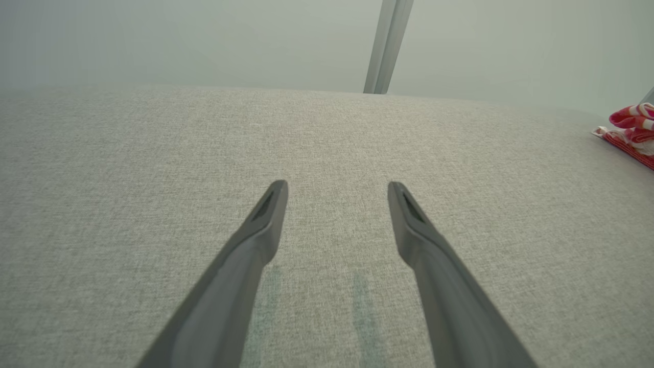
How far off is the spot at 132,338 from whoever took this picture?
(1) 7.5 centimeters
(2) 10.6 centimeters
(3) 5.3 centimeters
2
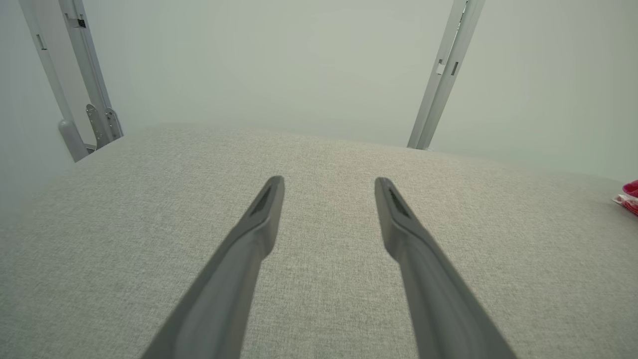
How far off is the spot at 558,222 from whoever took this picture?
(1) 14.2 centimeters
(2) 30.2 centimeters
2
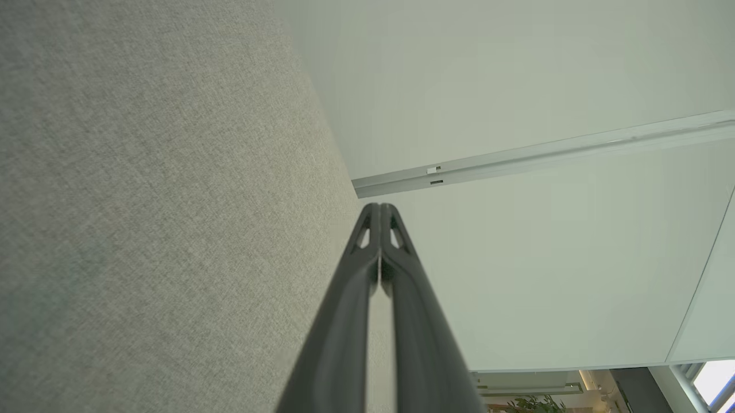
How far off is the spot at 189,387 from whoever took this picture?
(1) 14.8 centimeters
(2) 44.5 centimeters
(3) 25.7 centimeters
1
